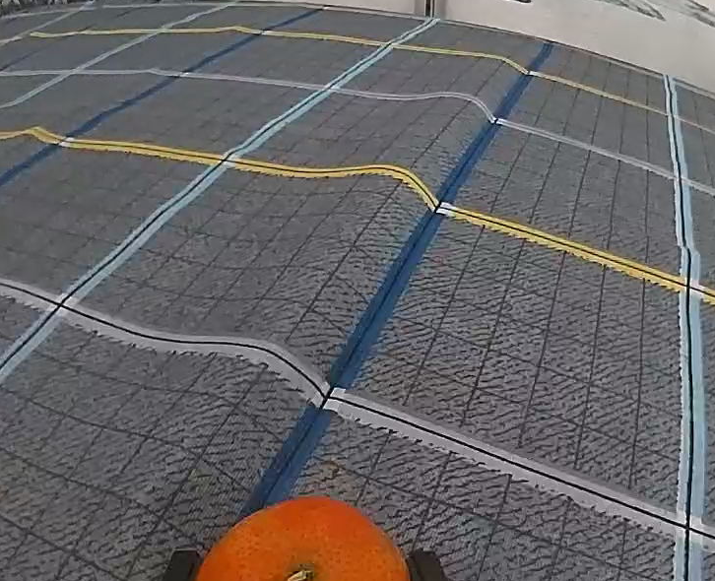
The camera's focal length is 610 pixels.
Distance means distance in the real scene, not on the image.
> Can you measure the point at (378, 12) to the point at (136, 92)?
26.8 centimetres
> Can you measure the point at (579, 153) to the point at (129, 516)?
27.0 centimetres
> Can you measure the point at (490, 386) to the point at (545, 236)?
8.8 centimetres
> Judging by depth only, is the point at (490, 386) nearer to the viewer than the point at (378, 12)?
yes
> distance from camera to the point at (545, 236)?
23.0 centimetres
